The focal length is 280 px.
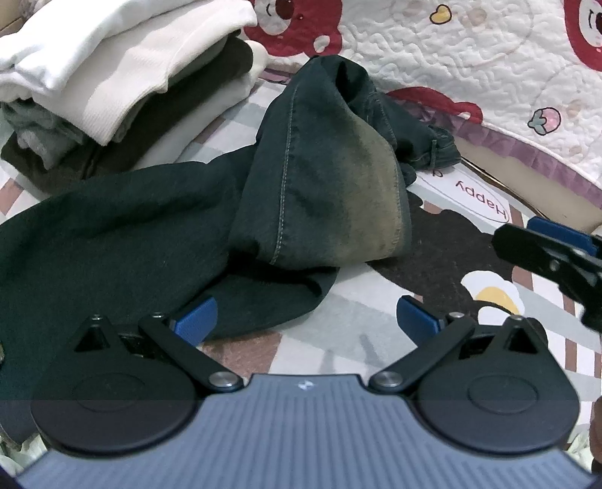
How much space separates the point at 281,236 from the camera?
0.248 m

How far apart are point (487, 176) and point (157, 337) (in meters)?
0.654

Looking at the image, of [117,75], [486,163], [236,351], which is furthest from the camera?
[486,163]

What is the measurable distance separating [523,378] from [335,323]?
0.252 m

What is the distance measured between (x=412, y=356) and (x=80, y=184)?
282 mm

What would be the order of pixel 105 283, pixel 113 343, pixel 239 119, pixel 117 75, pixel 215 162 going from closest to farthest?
pixel 113 343
pixel 117 75
pixel 105 283
pixel 215 162
pixel 239 119

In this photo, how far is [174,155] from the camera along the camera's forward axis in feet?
1.082

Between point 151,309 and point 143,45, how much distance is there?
24.6 centimetres

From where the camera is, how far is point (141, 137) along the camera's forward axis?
0.824 feet

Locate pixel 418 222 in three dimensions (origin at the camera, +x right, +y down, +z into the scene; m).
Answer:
(0.170, -0.014, 0.395)

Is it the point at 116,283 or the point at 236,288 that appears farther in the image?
the point at 236,288

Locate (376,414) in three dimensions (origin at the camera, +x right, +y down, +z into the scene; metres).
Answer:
(0.015, 0.038, 0.049)

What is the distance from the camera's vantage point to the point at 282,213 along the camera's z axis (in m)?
0.253

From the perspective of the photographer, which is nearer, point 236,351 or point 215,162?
point 236,351

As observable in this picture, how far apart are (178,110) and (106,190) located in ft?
0.444

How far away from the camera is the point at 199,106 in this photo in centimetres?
33.0

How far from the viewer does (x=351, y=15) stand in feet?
1.266

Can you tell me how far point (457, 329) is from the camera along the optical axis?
8.1cm

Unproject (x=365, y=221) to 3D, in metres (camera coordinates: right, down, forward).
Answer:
(0.060, -0.011, 0.273)

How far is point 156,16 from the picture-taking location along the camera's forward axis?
0.625 feet

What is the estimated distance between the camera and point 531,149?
422 millimetres

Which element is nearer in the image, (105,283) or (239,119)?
(105,283)

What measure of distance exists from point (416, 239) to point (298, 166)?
0.696 feet
